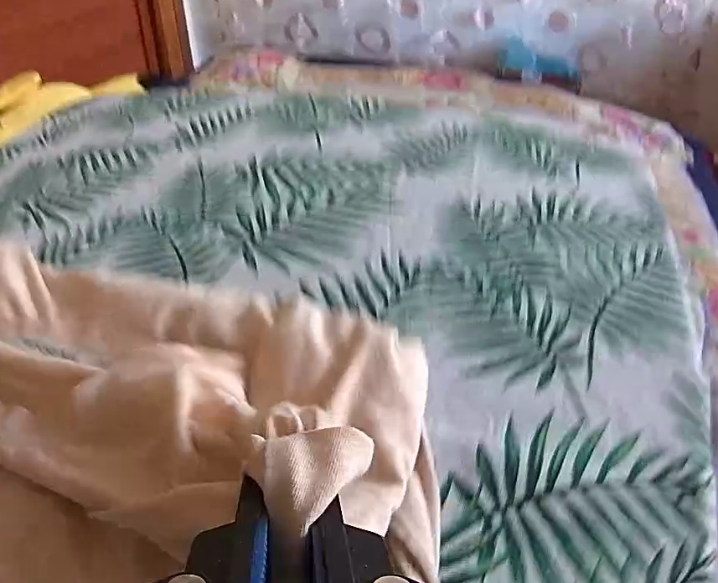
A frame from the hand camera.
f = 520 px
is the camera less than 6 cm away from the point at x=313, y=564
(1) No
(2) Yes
1

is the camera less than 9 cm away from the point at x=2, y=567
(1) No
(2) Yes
1

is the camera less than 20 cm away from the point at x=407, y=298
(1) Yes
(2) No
2

